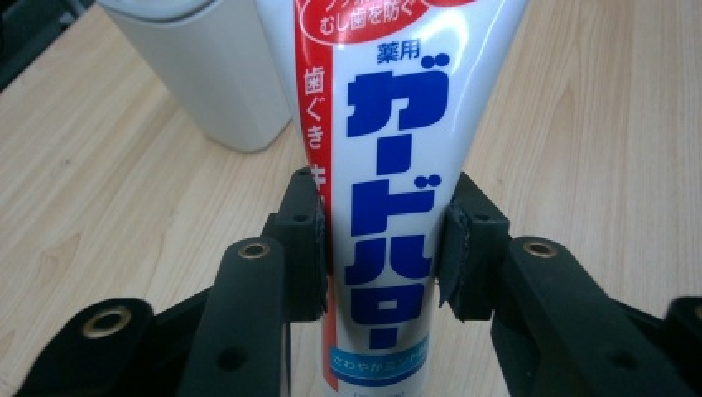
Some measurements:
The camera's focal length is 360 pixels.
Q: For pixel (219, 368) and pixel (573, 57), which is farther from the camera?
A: Pixel (573, 57).
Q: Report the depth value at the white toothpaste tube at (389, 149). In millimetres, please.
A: Around 81 millimeters.
